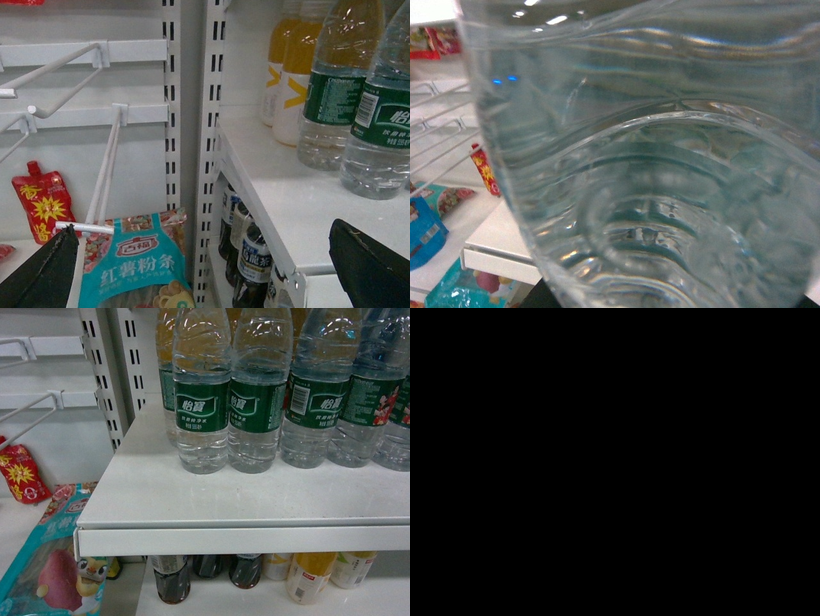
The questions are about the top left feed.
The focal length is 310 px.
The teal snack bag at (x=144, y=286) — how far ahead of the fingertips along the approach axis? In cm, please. 23.5 centimetres
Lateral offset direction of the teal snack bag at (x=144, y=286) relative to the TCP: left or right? Left
